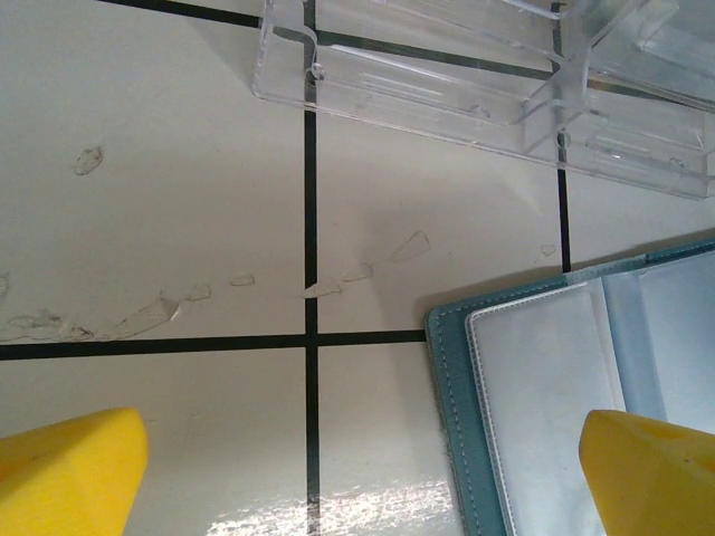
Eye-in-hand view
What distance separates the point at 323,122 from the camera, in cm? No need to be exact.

Around 14 centimetres

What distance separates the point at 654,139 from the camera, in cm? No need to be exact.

Around 19 centimetres

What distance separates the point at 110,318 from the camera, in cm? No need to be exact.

Around 12 centimetres

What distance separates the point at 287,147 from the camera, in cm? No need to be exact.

Around 14 centimetres

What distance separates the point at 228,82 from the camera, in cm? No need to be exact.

Around 13 centimetres

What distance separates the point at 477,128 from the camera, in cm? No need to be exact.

Around 16 centimetres

